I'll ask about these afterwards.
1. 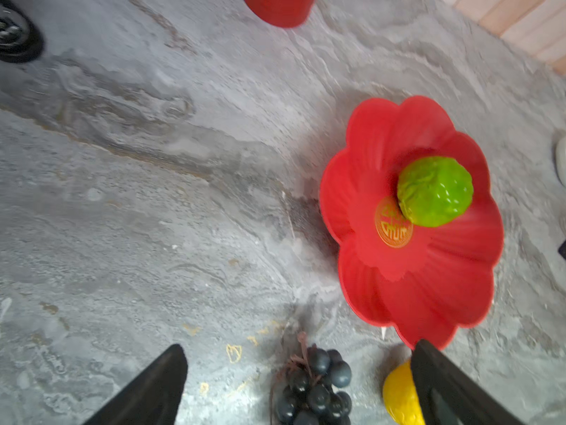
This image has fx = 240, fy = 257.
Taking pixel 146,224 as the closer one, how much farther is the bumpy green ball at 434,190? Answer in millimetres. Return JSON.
{"result_mm": 33}
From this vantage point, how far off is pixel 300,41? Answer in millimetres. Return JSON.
{"result_mm": 285}
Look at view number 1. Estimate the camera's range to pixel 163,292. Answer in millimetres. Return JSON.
{"result_mm": 205}
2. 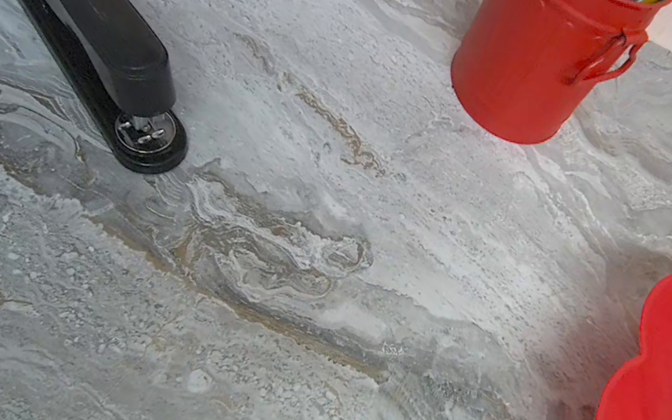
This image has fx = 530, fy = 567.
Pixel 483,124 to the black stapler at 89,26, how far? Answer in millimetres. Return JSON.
{"result_mm": 234}
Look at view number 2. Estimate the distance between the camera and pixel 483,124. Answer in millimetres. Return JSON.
{"result_mm": 358}
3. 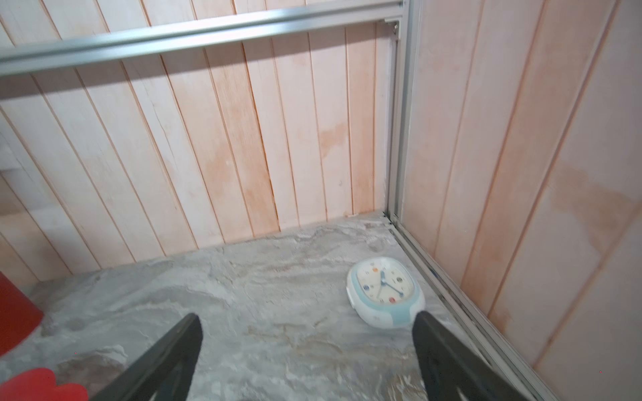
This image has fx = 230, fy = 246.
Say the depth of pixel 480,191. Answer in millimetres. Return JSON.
{"result_mm": 321}
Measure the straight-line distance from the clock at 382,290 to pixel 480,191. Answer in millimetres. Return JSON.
{"result_mm": 194}
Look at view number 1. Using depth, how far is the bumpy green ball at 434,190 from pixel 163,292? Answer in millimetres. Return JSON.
{"result_mm": 275}
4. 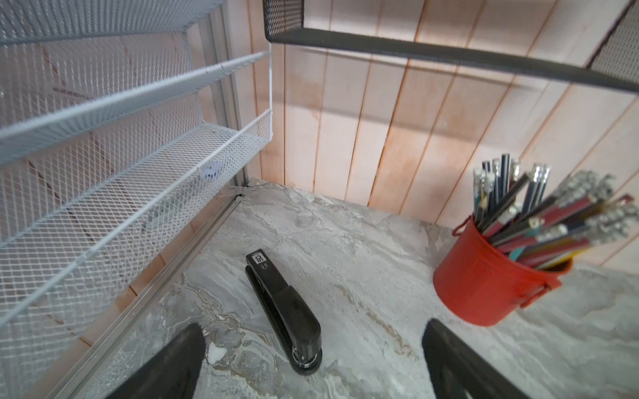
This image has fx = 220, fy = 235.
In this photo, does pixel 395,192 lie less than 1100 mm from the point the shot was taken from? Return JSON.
{"result": true}
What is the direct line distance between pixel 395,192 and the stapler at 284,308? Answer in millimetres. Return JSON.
{"result_mm": 303}
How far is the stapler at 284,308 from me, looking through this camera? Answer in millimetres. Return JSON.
{"result_mm": 237}
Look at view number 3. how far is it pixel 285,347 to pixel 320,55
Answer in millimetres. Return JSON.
{"result_mm": 451}
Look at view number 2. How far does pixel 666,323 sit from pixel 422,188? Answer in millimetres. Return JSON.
{"result_mm": 157}
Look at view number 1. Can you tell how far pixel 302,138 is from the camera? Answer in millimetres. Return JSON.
{"result_mm": 267}
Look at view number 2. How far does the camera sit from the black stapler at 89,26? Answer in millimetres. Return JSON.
{"result_mm": 258}
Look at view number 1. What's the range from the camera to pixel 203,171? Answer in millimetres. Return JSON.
{"result_mm": 229}
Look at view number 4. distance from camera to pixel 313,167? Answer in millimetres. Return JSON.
{"result_mm": 455}
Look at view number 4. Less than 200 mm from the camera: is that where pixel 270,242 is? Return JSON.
{"result": false}
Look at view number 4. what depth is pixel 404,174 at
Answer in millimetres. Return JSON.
{"result_mm": 411}
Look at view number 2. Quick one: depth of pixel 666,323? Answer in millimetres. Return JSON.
{"result_mm": 271}
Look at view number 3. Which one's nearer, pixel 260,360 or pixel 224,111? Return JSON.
{"result": "pixel 260,360"}
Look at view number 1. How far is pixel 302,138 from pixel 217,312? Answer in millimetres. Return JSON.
{"result_mm": 186}
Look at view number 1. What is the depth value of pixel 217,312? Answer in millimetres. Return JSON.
{"result_mm": 215}
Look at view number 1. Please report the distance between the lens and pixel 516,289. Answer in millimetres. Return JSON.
{"result_mm": 352}
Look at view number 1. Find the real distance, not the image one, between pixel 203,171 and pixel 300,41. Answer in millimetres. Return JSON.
{"result_mm": 187}
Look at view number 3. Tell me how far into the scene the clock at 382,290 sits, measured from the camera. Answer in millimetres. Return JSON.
{"result_mm": 313}
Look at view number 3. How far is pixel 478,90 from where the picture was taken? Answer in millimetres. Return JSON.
{"result_mm": 297}
